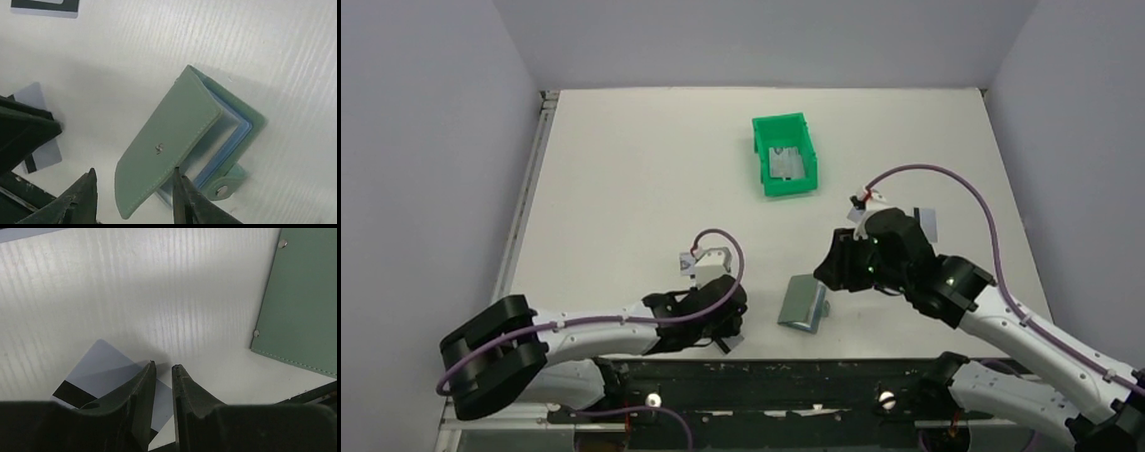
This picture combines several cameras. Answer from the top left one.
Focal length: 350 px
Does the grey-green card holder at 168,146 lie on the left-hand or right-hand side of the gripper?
right
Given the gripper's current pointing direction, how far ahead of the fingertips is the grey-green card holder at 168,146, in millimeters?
69
